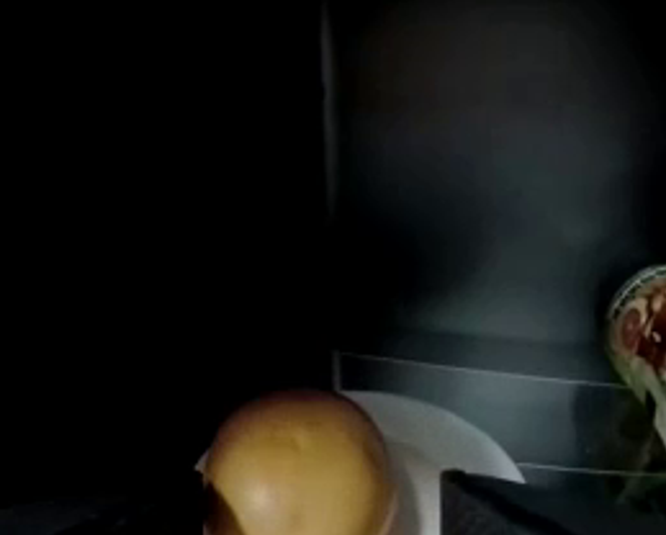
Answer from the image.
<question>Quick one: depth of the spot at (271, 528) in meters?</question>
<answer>About 0.09 m</answer>
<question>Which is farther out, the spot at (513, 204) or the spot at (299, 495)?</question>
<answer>The spot at (513, 204)</answer>
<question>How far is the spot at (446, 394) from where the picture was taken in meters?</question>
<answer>About 0.29 m</answer>
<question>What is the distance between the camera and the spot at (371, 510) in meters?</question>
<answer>About 0.10 m</answer>
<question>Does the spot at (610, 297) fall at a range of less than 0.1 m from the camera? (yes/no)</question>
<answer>No</answer>
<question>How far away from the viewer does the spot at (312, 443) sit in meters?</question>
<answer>About 0.10 m</answer>
